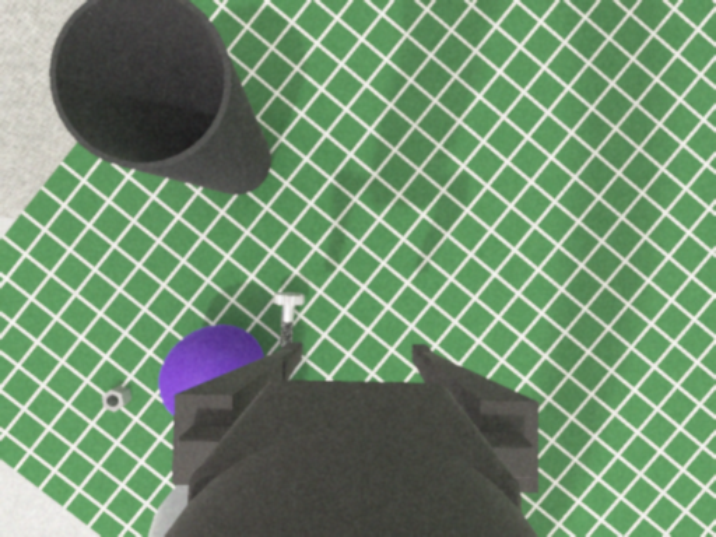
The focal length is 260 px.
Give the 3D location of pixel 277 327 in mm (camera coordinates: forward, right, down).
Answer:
(221, -69, 51)

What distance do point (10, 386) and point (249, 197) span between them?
0.262 m

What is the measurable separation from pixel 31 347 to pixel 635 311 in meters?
0.520

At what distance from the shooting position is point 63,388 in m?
0.222

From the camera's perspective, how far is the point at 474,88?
0.713ft

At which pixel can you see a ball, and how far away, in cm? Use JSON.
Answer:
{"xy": [204, 358], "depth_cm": 16.2}

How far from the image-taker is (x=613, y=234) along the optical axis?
22.1 centimetres

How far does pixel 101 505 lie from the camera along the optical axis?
225mm

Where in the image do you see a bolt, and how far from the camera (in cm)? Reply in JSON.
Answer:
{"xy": [287, 312], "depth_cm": 20.4}

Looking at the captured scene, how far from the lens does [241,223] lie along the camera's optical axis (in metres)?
0.219

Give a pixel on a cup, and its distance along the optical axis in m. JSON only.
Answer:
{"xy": [157, 94], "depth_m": 0.165}

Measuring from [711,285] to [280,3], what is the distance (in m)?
0.438

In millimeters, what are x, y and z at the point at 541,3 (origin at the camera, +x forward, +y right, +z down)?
(216, 154, -221)

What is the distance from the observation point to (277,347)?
0.728 feet

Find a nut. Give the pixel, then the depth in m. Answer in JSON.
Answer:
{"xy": [112, 399], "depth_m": 0.219}

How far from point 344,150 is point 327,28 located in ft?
0.332

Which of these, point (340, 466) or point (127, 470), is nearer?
point (340, 466)

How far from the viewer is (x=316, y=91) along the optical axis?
21.6 cm

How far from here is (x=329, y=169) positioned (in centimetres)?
21.8

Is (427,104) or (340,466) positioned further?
(427,104)

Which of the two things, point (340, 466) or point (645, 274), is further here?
point (645, 274)
